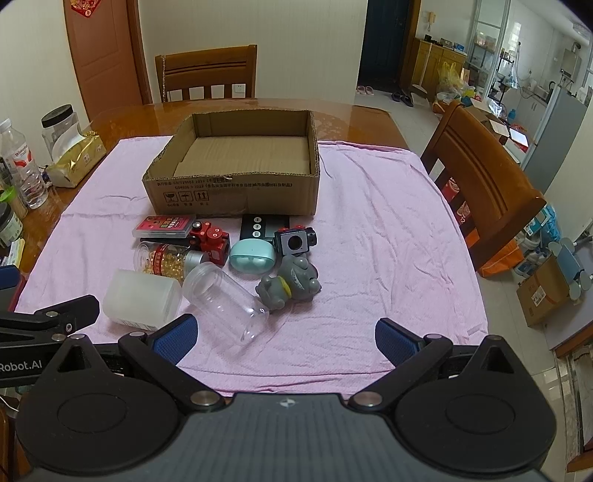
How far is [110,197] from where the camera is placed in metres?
0.43

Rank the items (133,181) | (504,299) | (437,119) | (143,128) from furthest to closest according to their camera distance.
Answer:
1. (437,119)
2. (504,299)
3. (143,128)
4. (133,181)

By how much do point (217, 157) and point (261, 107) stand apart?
0.29 meters

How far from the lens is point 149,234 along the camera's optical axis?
1.150ft

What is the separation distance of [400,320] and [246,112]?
1.530 feet

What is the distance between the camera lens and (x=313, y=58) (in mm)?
1714

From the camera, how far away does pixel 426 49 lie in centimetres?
244.4

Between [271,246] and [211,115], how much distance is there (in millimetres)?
340

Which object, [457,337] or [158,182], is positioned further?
[158,182]

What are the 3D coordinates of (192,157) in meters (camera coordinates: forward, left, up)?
(0.477, 0.180, 0.185)

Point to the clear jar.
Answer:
[225,300]

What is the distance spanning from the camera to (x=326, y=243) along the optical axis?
378 millimetres

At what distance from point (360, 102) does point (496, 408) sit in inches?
127.03

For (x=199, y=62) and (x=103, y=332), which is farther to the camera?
(x=199, y=62)

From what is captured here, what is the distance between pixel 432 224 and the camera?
1.326ft

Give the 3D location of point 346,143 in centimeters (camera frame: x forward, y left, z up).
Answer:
(54.0, -12.2, 23.6)

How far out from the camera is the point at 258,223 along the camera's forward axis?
385 millimetres

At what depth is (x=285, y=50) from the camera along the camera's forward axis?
65.51 inches
